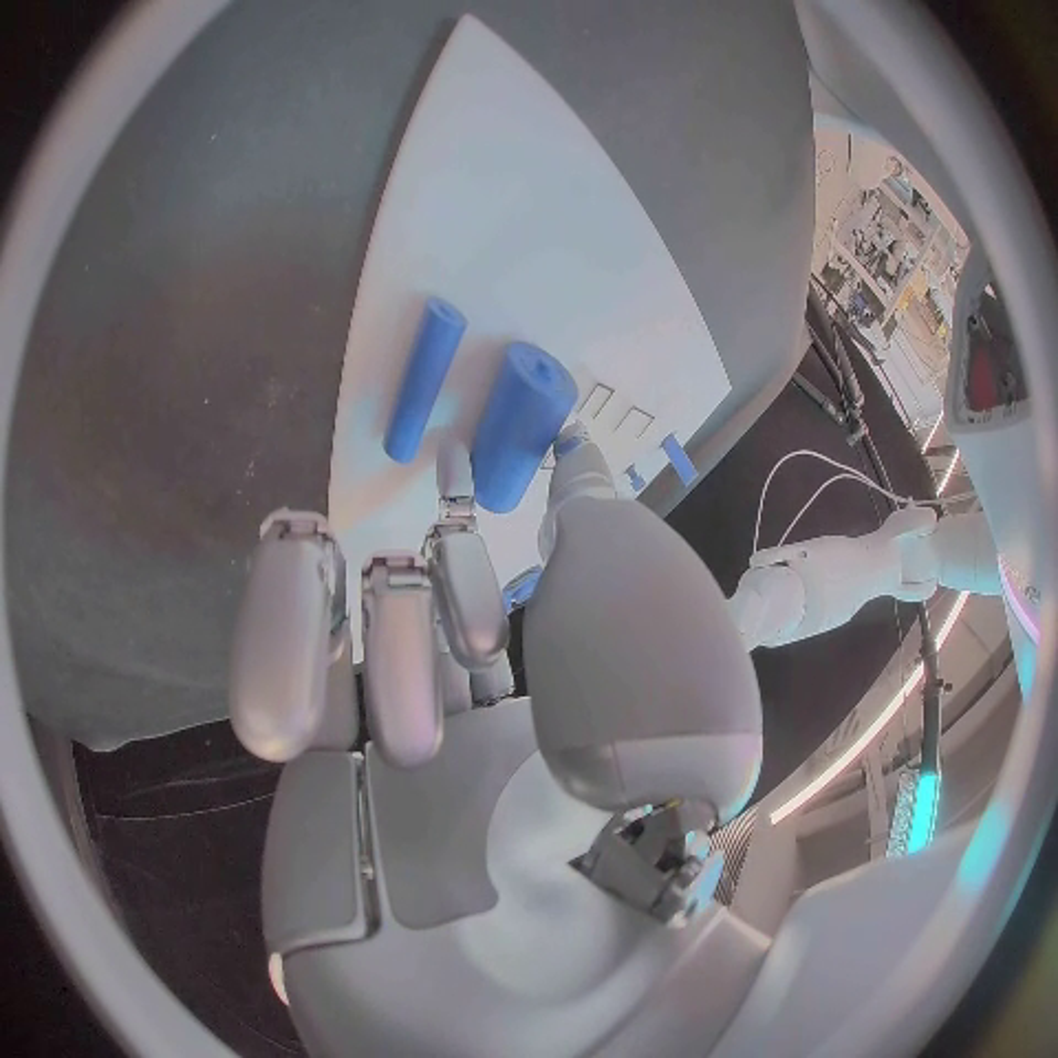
The cylinder at (530,397) is roughly 29 millimeters across.
The picture puts the cylinder at (530,397) at a depth of 105 millimeters.
